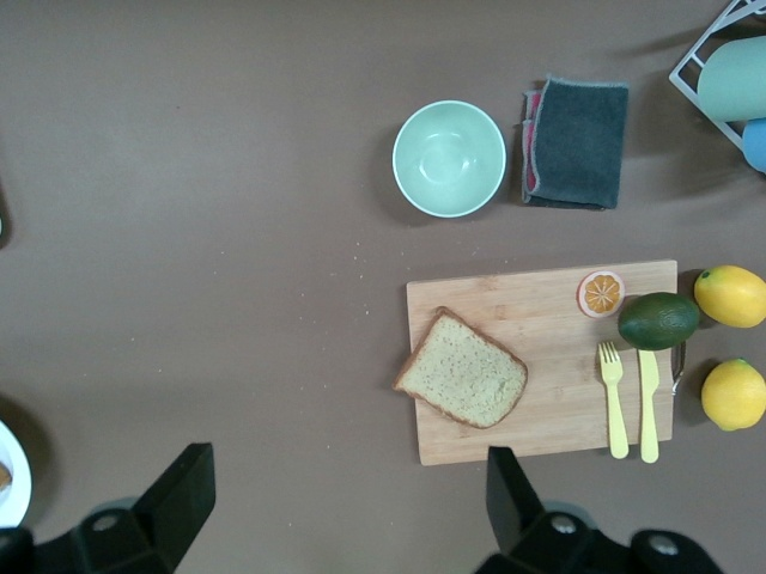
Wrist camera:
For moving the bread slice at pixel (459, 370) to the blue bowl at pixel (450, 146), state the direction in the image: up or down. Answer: Up.
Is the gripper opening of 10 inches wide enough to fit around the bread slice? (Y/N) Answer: Y.
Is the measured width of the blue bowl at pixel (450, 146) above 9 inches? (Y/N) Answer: N.
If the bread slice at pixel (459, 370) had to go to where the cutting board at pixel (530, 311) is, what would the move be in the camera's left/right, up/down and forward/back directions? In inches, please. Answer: Right by 3.5 inches / up by 2.7 inches / forward by 0.4 inches.
